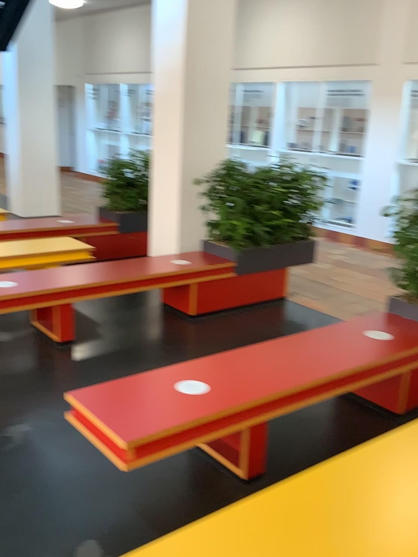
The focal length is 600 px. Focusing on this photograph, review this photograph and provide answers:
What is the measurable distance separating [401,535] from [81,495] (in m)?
1.40

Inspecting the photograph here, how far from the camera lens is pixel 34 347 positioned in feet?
13.7

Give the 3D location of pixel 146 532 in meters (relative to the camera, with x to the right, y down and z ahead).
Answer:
(-0.25, 1.00, 2.32)

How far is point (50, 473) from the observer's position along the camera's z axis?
271 centimetres

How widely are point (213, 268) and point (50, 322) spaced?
1379mm

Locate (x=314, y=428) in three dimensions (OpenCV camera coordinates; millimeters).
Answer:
(570, 810, 3189)

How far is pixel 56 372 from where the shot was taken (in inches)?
150

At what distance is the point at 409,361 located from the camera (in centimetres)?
324

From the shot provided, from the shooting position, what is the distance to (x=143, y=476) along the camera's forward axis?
271 cm

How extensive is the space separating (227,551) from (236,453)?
45.9 inches

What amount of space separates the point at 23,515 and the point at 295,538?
125 centimetres

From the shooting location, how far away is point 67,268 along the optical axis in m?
4.61

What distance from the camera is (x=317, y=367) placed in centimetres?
297

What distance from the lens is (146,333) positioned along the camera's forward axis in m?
4.43

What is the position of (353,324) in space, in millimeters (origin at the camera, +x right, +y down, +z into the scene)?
(876, 281, 3596)

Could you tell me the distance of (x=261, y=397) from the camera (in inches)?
103

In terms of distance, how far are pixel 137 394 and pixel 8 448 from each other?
80cm
